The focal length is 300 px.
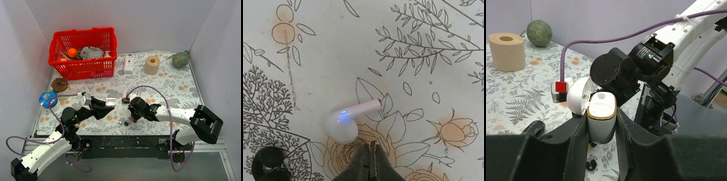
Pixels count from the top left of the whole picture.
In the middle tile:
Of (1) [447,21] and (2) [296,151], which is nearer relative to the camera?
(1) [447,21]

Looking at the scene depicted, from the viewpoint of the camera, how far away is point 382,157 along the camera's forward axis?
0.397ft

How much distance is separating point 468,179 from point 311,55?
0.108 meters

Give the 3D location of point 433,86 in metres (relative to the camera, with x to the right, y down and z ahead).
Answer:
(0.036, -0.002, 0.151)

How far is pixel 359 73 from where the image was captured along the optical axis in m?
0.156

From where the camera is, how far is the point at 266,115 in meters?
0.168

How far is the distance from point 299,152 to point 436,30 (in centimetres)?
10.0

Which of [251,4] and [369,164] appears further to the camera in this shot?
[251,4]

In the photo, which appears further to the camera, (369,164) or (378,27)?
(378,27)

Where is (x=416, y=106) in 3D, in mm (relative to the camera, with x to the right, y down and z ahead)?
(28, 8, 154)

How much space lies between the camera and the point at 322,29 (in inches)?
6.12

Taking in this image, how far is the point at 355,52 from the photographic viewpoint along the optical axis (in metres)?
0.155

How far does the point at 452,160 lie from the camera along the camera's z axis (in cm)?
15.5

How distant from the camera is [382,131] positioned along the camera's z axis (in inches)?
6.26

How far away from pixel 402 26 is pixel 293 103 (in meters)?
0.072

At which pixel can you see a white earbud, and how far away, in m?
(345,122), 0.150 m

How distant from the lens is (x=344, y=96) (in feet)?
0.522
